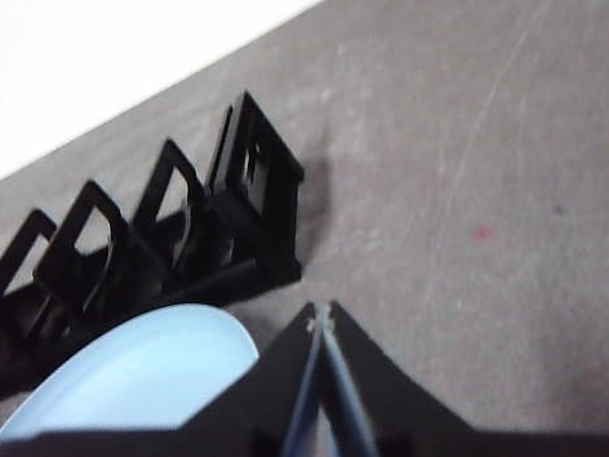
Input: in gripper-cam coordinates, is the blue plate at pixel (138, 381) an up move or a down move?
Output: The gripper should go down.
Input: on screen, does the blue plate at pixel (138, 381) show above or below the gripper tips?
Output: The blue plate at pixel (138, 381) appears below the gripper tips in the photo.
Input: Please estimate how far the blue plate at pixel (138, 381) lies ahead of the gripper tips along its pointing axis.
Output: Estimated 6.3 inches.
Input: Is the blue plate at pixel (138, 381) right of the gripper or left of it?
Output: From what I can see, left.
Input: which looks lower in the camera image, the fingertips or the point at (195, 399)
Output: In the camera image, the point at (195, 399) appears lower than the fingertips.
